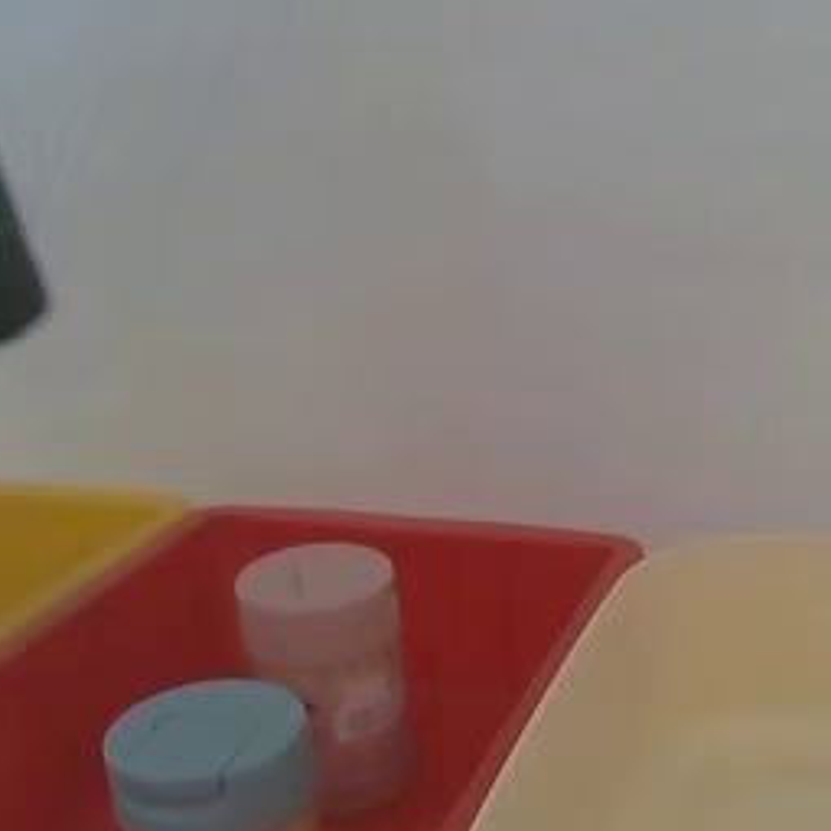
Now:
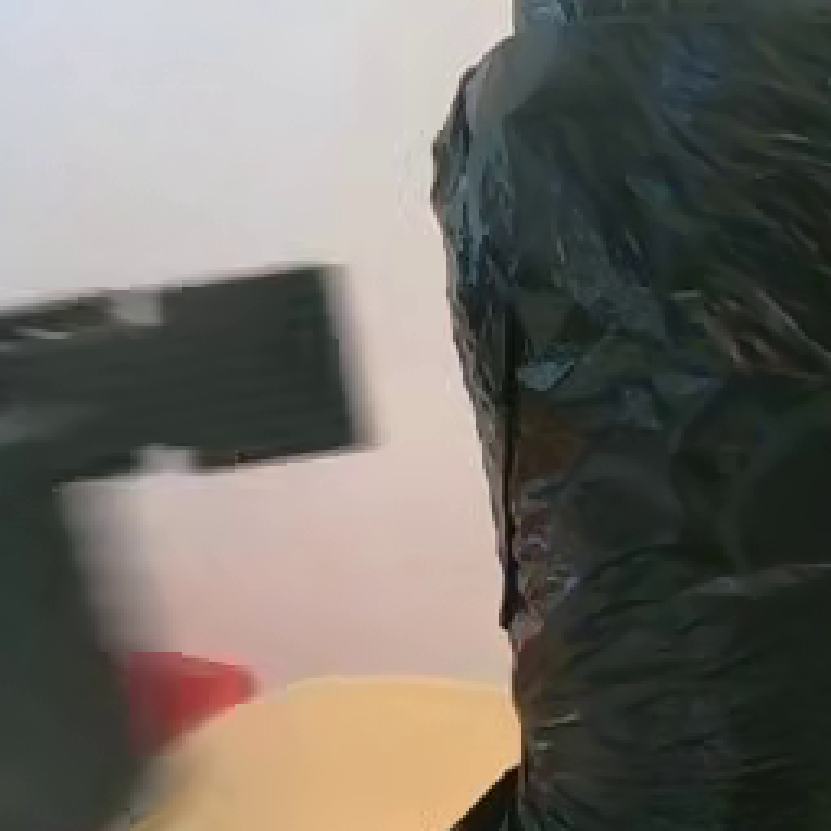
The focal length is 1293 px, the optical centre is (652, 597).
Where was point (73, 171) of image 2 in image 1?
[454, 114]
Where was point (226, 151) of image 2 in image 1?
[592, 85]
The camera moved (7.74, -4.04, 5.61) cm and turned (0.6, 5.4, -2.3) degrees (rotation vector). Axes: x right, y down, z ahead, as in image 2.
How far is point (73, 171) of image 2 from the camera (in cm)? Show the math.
In image 1: (454, 114)
Lens distortion: small
Corrected for the turn = (454, 114) rotated by (-0.6, -5.4, 2.3) degrees = (348, 111)
Shift in x = 348 - 73 = 275 px
Pixels from centre = 348 - 652 = -304 px
Depth = (focal length * move right - pixels from centre * move ahead) / shift = (1293 * 7.74 - (-304) * 5.61) / 275 = (10007.82 - (-1705.44)) / 275 = 11713.26 / 275 = 42.6 cm
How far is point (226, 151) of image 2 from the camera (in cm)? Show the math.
In image 1: (592, 85)
Lens distortion: small
Corrected for the turn = (592, 85) rotated by (-0.6, -5.4, 2.3) degrees = (490, 92)
Shift in x = 490 - 226 = 264 px
Pixels from centre = 490 - 652 = -162 px
Depth = (focal length * move right - pixels from centre * move ahead) / shift = (1293 * 7.74 - (-162) * 5.61) / 264 = (10007.82 - (-908.82)) / 264 = 10916.64 / 264 = 41.4 cm
